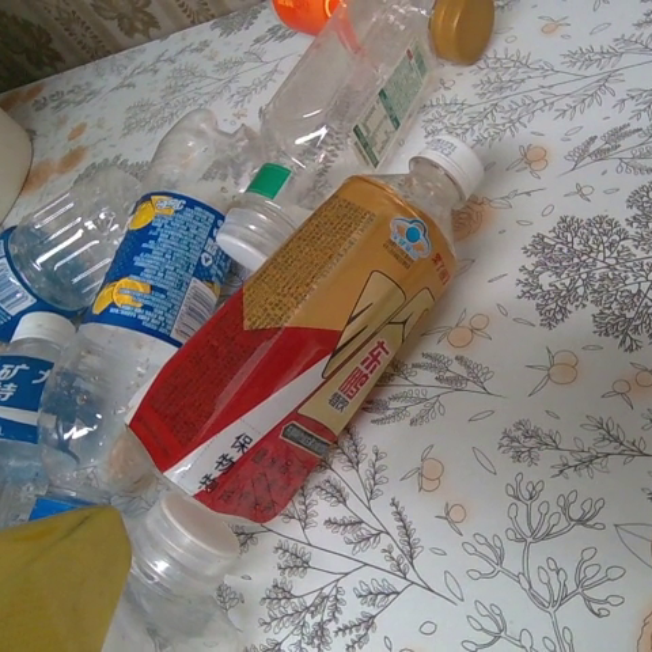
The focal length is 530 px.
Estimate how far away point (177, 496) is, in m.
0.212
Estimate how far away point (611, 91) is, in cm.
27.1
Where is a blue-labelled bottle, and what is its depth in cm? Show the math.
Position in the image: (46, 264)
Edges: (16, 227), (75, 315)
Span in pixels = sqrt((75 - 16)^2 + (315 - 227)^2) = 106 px
True span: about 5.9 cm
Depth = focal length * true span / span in pixels = 530 * 5.9 / 106 = 29.5 cm
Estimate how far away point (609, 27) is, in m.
0.293
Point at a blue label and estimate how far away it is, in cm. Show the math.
Position in the image: (160, 285)
Edges: (118, 251), (216, 295)
Span in pixels = sqrt((216 - 118)^2 + (295 - 251)^2) = 107 px
True span: about 5.1 cm
Depth = focal length * true span / span in pixels = 530 * 5.1 / 107 = 25.3 cm
